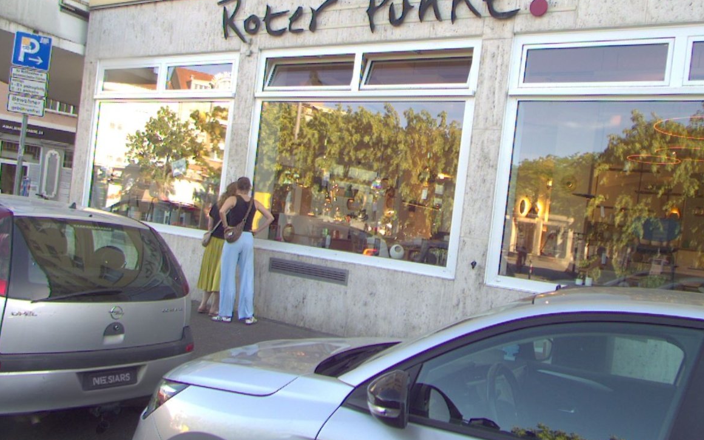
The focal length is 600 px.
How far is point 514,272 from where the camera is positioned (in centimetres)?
719

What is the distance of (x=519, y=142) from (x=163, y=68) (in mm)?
5731

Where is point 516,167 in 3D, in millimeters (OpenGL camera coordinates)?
(1844, 557, -6624)

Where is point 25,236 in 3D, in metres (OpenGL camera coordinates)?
(-1.87, -0.10, -3.52)

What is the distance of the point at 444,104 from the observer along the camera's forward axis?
6.87 metres

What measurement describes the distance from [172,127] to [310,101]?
4858mm

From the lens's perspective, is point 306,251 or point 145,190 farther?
point 145,190

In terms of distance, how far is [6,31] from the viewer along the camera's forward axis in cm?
959

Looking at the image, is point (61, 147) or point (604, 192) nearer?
point (604, 192)

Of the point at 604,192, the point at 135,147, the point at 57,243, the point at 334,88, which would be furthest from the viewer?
the point at 604,192

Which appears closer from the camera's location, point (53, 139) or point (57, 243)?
point (57, 243)

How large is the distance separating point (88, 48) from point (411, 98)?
6376mm

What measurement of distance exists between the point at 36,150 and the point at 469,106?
24638mm

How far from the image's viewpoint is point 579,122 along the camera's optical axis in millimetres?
11190

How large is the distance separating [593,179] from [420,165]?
3409mm

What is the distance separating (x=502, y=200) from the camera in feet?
20.9

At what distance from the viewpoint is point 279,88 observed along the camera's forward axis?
26.9ft

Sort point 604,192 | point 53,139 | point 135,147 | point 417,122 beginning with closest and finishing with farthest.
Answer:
point 135,147 < point 417,122 < point 604,192 < point 53,139

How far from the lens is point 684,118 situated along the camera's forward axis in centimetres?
626

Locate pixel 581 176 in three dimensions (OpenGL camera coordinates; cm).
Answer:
(431, 78, -1106)

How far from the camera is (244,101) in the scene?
27.6 feet

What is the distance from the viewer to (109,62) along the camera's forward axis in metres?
10.2

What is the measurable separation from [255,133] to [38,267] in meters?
4.89
